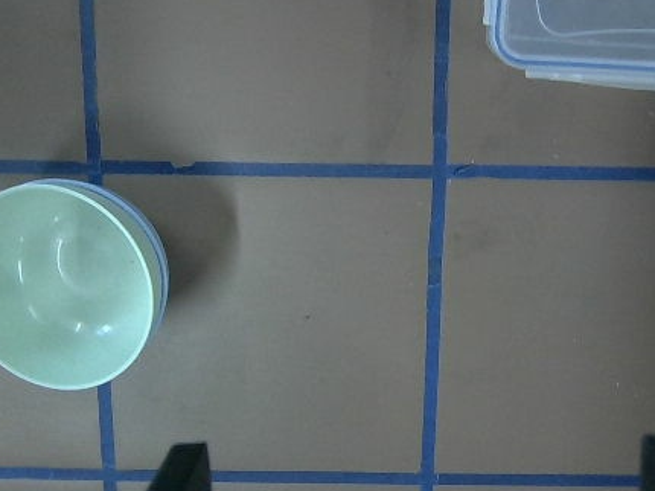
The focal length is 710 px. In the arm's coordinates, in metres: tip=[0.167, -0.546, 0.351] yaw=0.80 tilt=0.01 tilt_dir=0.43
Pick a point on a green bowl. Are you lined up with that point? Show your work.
Green bowl: pixel (58, 264)
Spot straight below the gripper: (383, 229)
Offset right in the picture: about -0.231 m
Offset up in the picture: about -0.018 m
Picture right, in the arm's axes = (cos(yaw), sin(yaw)) = (cos(0.80), sin(0.80)) = (0.697, 0.717)
Picture up, in the arm's axes = (-sin(yaw), cos(yaw)) = (-0.717, 0.697)
Move = offset right * picture right + offset up * picture up = -0.231 * (0.697, 0.717) + (-0.018) * (-0.717, 0.697) = (-0.148, -0.178) m
Goal = tip + move = (0.167, -0.546) + (-0.148, -0.178) = (0.019, -0.724) m
Distance to move = sqrt((-0.148)^2 + (-0.178)^2) = 0.231 m
Lined up (within 0.02 m)? 0.231 >= 0.02, so no
